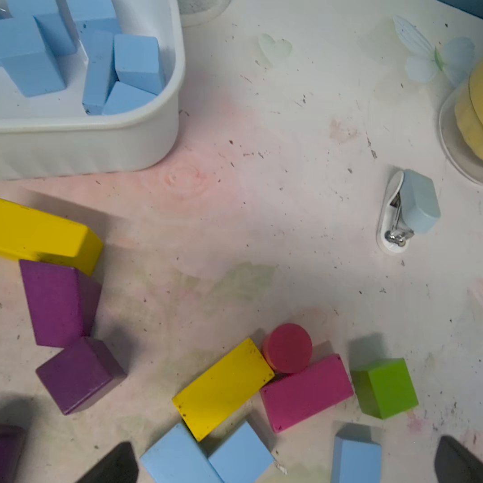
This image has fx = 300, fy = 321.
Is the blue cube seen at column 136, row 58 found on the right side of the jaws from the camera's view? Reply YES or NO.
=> NO
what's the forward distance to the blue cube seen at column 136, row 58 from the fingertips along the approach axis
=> 20.3 centimetres
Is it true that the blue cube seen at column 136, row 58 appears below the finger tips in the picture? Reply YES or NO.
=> NO
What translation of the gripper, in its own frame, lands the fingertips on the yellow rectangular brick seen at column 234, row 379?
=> Left: 3.1 centimetres, down: 5.6 centimetres, forward: 8.7 centimetres
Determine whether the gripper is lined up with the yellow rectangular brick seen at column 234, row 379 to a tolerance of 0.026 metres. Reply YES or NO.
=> NO
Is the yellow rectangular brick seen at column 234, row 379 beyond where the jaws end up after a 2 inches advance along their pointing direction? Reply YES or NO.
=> YES
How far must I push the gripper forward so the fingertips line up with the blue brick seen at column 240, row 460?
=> 5.8 centimetres
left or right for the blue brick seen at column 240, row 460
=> Left
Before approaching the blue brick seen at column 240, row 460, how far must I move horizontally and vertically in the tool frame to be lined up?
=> Left: 2.5 centimetres, down: 8.9 centimetres
